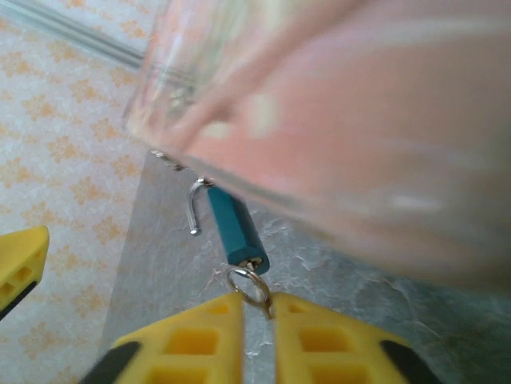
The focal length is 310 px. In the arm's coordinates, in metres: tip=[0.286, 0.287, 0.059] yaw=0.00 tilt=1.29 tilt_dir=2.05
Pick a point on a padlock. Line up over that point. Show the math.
Padlock: pixel (235, 228)
Spot straight below the gripper: (260, 307)
Error right in the image: about 0.001 m
Error up in the image: about 0.023 m
Image right, in the arm's axes = (cos(yaw), sin(yaw)) = (cos(0.00), sin(0.00)) = (1.000, 0.000)
Image up, in the arm's axes = (-sin(yaw), cos(yaw)) = (0.000, 1.000)
Move = error right * image right + error up * image up = 0.001 * (1.000, 0.000) + 0.023 * (0.000, 1.000) = (0.001, 0.023) m
New position = tip + move = (0.286, 0.287) + (0.001, 0.023) = (0.287, 0.310) m
Length of the move = sqrt(0.001^2 + 0.023^2) = 0.023 m
Lined up already (within 0.02 m)? 0.023 >= 0.02, so no
